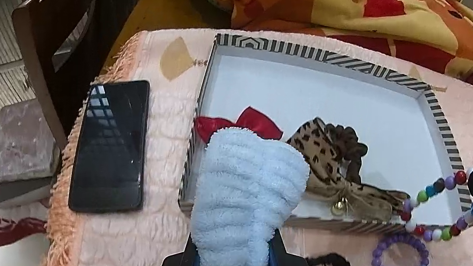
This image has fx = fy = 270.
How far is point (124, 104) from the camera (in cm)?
27.2
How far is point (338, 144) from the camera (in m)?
0.247
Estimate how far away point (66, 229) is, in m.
0.210
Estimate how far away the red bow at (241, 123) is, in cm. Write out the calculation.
Actual size ≈ 7.6 cm
Edge pixels: (195, 126), (274, 122)
Size in pixels = √((274 − 195)² + (126 − 122)²) = 79 px
Depth = focal length × actual size / size in pixels = 270 × 7.6 / 79 = 26.0 cm
